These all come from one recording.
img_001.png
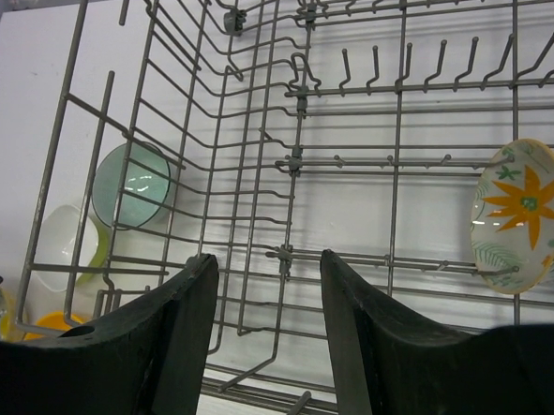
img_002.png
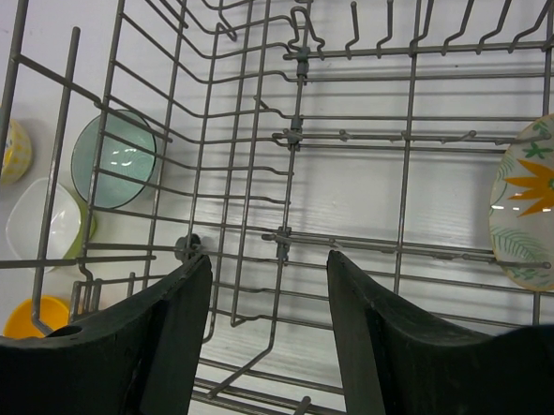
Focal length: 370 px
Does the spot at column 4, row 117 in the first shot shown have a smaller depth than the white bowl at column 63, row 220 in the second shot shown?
No
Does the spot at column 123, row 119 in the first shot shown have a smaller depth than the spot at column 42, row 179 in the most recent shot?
No
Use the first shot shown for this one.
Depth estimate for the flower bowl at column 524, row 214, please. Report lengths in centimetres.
32.3
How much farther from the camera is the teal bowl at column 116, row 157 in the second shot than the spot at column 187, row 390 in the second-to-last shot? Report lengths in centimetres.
34.8
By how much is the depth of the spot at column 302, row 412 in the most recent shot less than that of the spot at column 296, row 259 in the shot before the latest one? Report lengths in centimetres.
17.5
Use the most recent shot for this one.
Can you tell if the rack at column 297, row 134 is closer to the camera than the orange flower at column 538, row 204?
No
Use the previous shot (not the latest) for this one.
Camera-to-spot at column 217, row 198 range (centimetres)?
46.6
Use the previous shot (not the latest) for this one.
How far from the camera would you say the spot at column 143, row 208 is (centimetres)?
47.7
